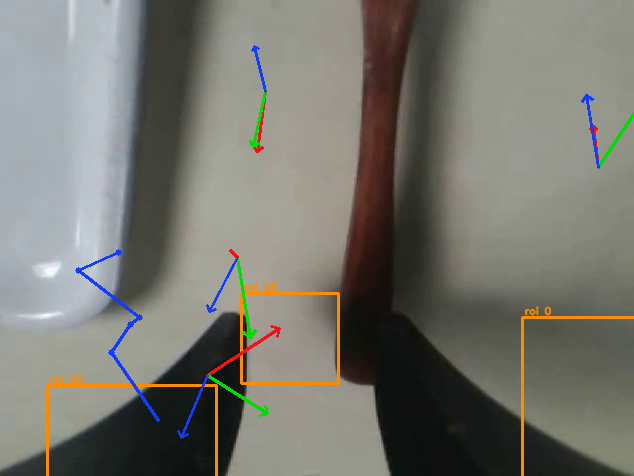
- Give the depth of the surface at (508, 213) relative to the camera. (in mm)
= 125
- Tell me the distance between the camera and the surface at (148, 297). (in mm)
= 152
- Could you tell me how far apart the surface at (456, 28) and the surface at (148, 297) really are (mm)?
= 115
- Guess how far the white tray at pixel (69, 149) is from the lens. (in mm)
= 127
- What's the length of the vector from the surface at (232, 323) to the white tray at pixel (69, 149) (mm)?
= 64
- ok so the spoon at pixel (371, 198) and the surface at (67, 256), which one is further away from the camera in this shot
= surface at (67, 256)
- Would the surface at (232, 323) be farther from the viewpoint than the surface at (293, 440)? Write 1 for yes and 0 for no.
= 0
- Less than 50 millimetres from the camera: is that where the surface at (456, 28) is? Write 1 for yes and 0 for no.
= 0
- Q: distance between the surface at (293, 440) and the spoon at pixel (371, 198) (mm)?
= 108
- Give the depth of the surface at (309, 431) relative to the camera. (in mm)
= 174
